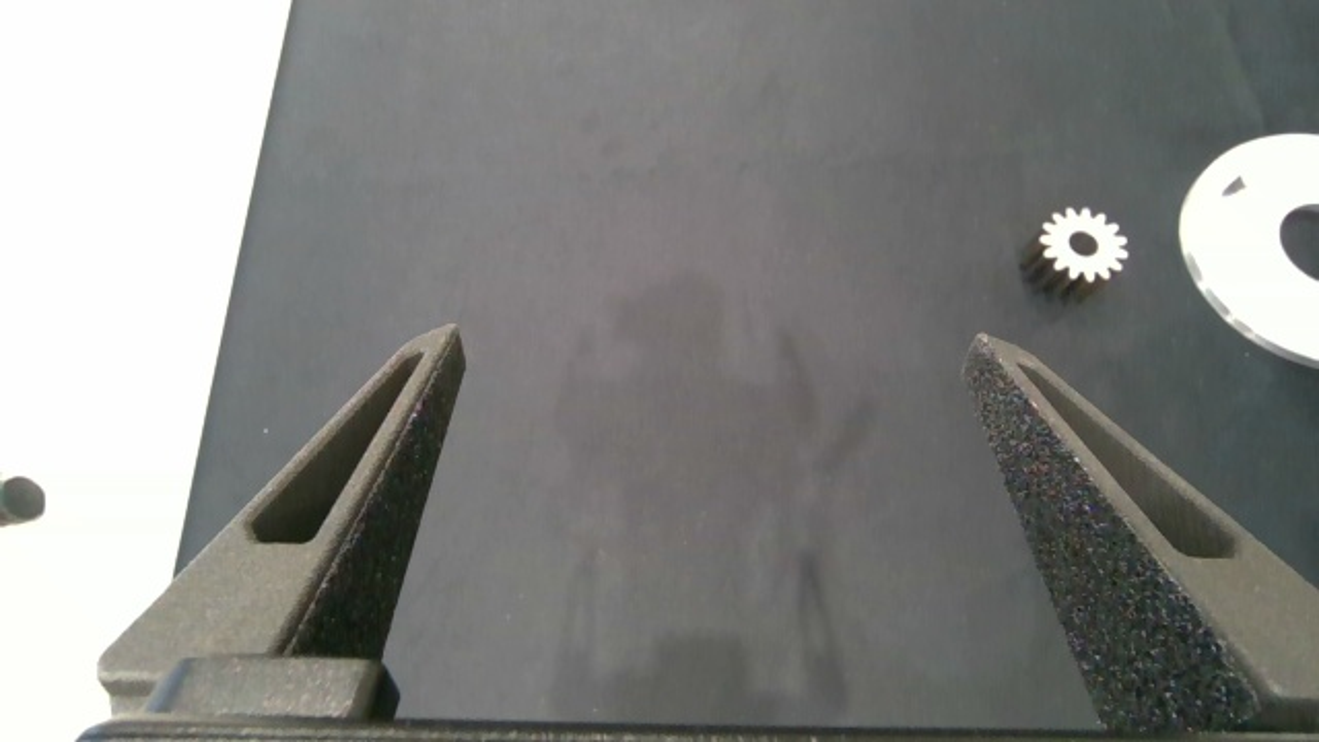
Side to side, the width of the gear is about 3.9 cm.
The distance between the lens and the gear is 33.7 cm.
